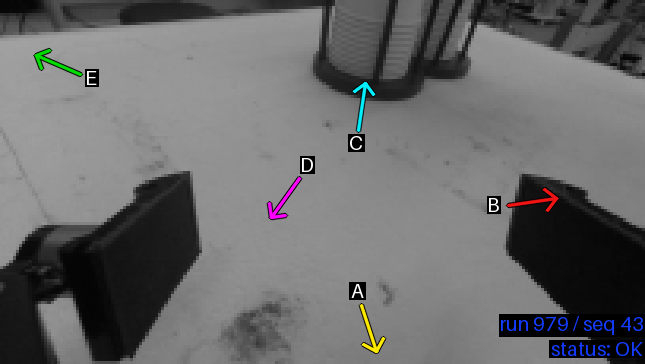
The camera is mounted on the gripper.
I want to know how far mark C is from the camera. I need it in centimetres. About 28 cm
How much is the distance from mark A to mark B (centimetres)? About 8 cm
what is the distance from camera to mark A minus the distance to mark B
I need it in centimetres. About 4 cm
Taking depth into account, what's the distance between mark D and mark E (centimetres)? About 26 cm
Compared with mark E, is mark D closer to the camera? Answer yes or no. Yes
